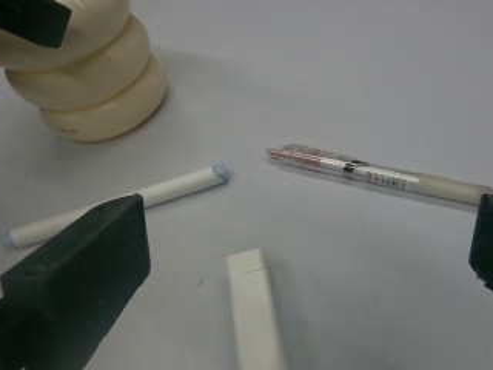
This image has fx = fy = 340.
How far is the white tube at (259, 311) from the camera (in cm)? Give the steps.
True size ~ 1.9 cm
Edges: (232, 317), (275, 308)
Size in pixels = sqrt((275 - 232)**2 + (317 - 308)**2) = 44 px
Depth = focal length * true size / size in pixels = 340 * 1.9 / 44 = 14.7 cm
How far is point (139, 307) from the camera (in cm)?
17.7
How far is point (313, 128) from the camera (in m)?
0.24
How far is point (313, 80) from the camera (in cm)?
26.9
